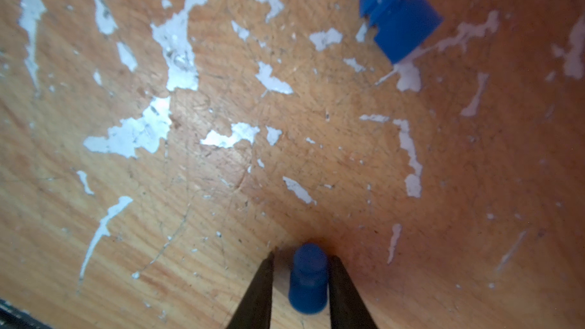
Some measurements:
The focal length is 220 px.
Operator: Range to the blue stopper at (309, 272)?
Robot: approx. 8.5 centimeters
